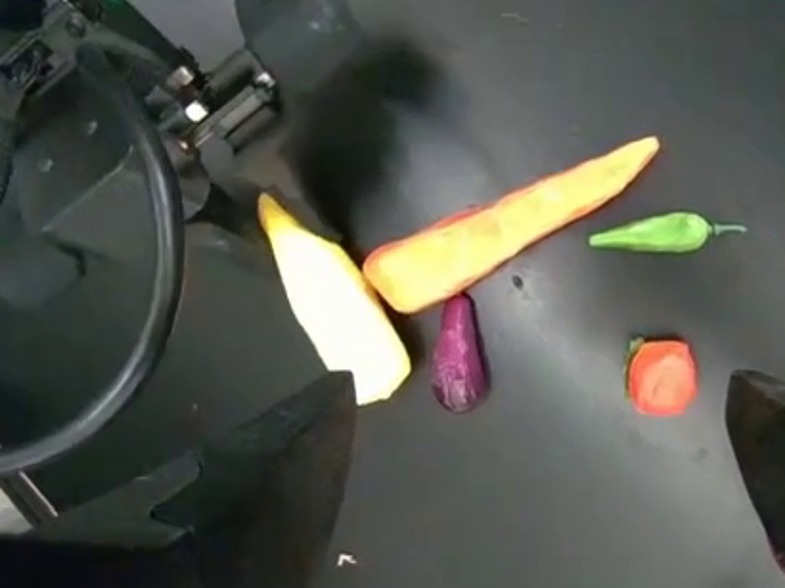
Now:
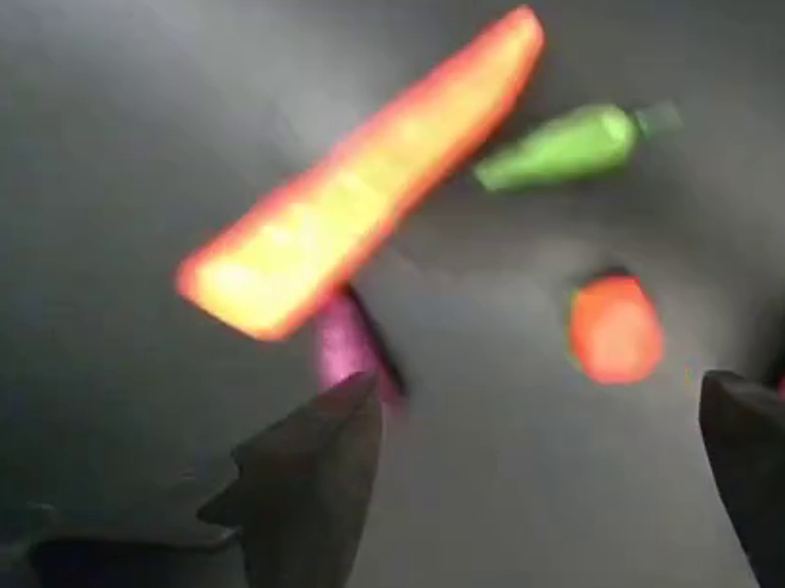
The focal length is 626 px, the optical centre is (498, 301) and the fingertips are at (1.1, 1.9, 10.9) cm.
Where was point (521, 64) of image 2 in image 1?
[638, 165]
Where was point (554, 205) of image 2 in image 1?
[636, 271]
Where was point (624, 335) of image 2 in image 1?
[669, 380]
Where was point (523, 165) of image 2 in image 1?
[620, 234]
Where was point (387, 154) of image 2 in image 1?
[530, 208]
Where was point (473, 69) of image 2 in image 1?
[605, 163]
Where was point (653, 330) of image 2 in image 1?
[692, 382]
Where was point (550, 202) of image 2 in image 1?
[634, 267]
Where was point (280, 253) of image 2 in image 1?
[438, 255]
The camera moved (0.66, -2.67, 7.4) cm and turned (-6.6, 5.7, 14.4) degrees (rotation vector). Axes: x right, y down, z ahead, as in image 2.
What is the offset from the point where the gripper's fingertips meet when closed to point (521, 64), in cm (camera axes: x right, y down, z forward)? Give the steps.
Same point in image 1: (638, 165)
Lens distortion: small
With the camera's turn undone = (638, 165) rotated by (6.6, -5.7, -14.4) degrees = (530, 67)
Shift in x = 530 - 521 = 9 px, too small to triangulate
Depth by eye ~ 20.0 cm
Right of the camera = (x - centre x) * depth / focal length = (521 - 498) * 20.0 / 626 = 0.7 cm
Down from the camera = (y - centre y) * depth / focal length = (64 - 301) * 20.0 / 626 = -7.6 cm
From the fingertips = (right, down, depth) - fingertips = (0.7, -7.6, 20.0) - (1.1, 1.9, 10.9) = (-0.4, -9.5, 9.1) cm
Would closing now pinch that exact spot? no
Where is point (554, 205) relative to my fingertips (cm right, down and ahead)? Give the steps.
Same point in image 1: (636, 271)
Lens distortion: small
With the camera's turn undone = (636, 271) rotated by (6.6, -5.7, -14.4) degrees = (553, 174)
Shift in y = 174 - 205 = -31 px
Pixels from centre = 174 - 301 = -127 px
Depth = (focal length * move down - pixels from centre * move ahead) / shift = (626 * (-2.67) - (-127) * 7.4) / (-31) = (-1671.42 - (-939.8)) / (-31) = -731.62 / (-31) = 23.6 cm
Right of the camera = (x - centre x) * depth / focal length = (554 - 498) * 23.6 / 626 = 2.1 cm
Down from the camera = (y - centre y) * depth / focal length = (205 - 301) * 23.6 / 626 = -3.6 cm
From the fingertips = (right, down, depth) - fingertips = (2.1, -3.6, 23.6) - (1.1, 1.9, 10.9) = (1.0, -5.5, 12.7) cm
Would closing now pinch that exact spot? no
